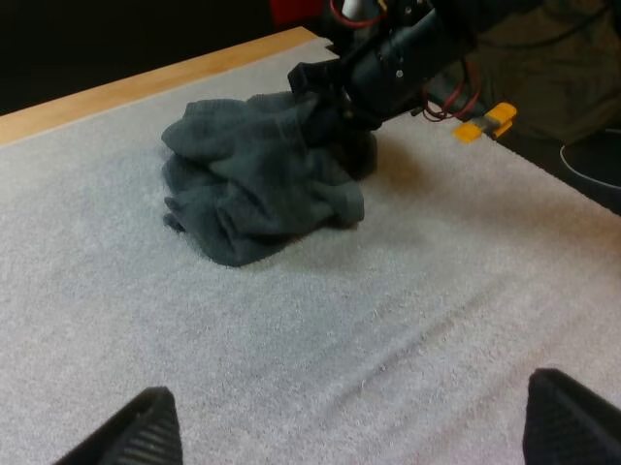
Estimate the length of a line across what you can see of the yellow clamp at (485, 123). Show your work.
True span ≈ 3.0 cm
Endpoints: (482, 116), (493, 137)
Apparent span = √((493 - 482)² + (137 - 116)²) = 24 px
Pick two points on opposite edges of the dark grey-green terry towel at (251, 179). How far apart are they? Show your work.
True span ≈ 20.6 cm
Endpoints: (169, 188), (374, 167)
Apparent span = √((374 - 169)² + (188 - 167)²) = 206 px
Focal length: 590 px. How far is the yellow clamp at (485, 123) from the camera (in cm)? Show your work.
Depth = focal length × true span / apparent span = 590 × 3.0 / 24 = 73.8 cm
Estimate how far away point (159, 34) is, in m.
0.77
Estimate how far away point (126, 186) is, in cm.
53.3
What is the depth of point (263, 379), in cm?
41.1
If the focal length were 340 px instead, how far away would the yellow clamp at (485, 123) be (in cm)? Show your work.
Depth = focal length × true span / apparent span = 340 × 3.0 / 24 = 42.5 cm
